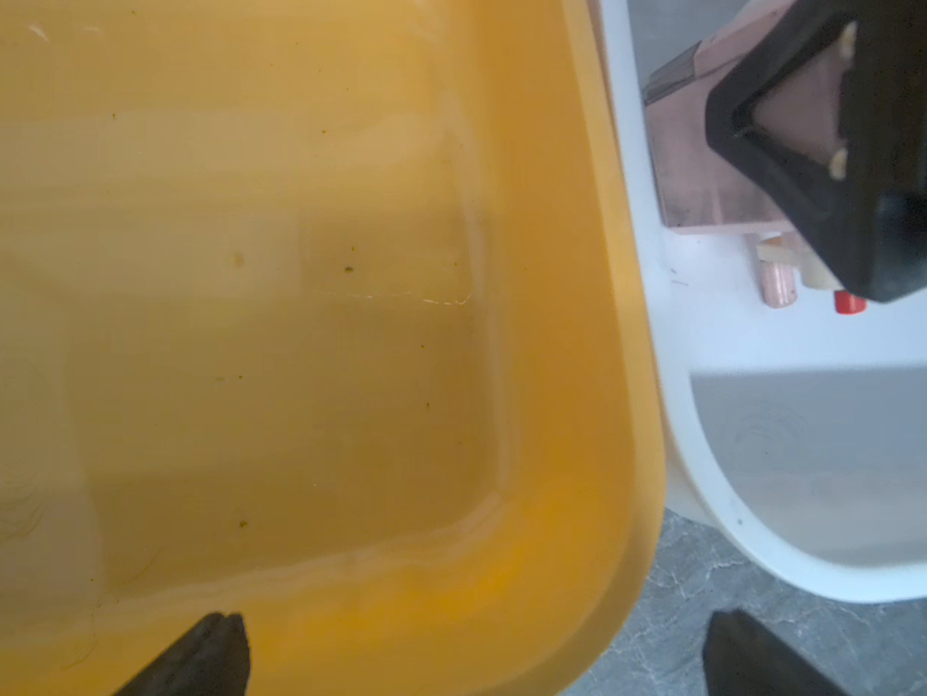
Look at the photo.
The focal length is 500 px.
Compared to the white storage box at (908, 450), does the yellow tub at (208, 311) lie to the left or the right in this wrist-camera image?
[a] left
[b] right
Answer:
a
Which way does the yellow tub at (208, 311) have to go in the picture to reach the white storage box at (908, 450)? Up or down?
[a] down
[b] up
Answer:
a
